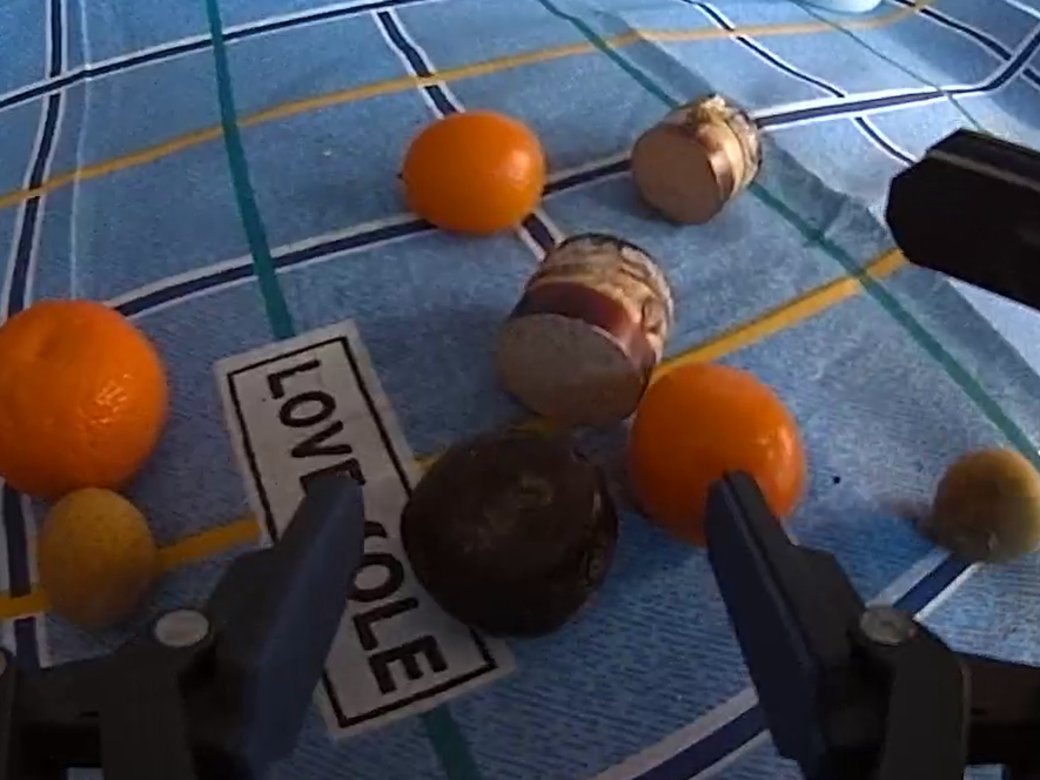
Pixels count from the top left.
(1) Putting the dark brown round fruit at (509, 526) and the small yellow fruit at (98, 564) in a lunchbox without changing their sideways order in the image, on which side does the dark brown round fruit at (509, 526) end up: right or left?
Solution: right
(2) A hand reaching in from which edge of the photo is less likely to knock the blue checked cloth at (138, 96), left or right?
Solution: right
(3) If you stood facing the lens, would the small yellow fruit at (98, 564) be on your right compared to the dark brown round fruit at (509, 526)?
Solution: yes
